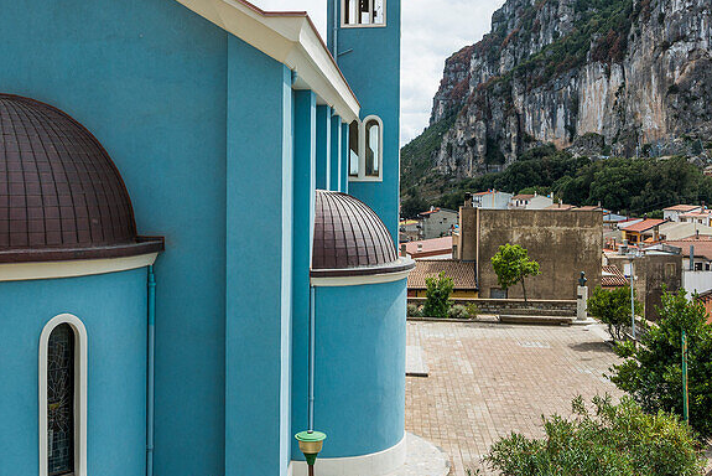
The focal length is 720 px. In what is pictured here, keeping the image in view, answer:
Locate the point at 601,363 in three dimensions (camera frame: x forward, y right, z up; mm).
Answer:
(25231, 7901, -4081)

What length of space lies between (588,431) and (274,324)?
16.6ft

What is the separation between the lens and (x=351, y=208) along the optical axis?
1406 cm

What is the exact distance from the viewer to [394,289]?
14.0 meters

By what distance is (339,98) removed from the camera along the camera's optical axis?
1447 cm

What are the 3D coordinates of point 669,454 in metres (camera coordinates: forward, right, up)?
(12.20, 4.81, -3.35)

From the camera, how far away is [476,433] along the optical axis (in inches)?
662

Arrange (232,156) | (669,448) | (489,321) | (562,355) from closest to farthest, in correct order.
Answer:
(232,156) < (669,448) < (562,355) < (489,321)

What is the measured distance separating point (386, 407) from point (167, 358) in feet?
16.3

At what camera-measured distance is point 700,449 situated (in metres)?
13.5

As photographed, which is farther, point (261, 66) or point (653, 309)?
point (653, 309)

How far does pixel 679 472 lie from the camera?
12.2 m

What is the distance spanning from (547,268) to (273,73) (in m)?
39.8

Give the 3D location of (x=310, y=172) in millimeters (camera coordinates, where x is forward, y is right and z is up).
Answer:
(11247, -742, 1022)

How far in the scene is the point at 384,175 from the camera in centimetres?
2057

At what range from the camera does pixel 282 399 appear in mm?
10446

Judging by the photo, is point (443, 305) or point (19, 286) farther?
point (443, 305)

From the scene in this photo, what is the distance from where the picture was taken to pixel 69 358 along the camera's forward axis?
908cm

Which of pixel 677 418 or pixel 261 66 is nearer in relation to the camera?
pixel 261 66

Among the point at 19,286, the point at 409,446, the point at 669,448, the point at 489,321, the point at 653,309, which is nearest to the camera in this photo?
the point at 19,286

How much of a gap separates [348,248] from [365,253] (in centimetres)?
36

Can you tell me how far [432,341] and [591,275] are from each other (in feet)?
73.1

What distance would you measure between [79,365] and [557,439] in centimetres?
691
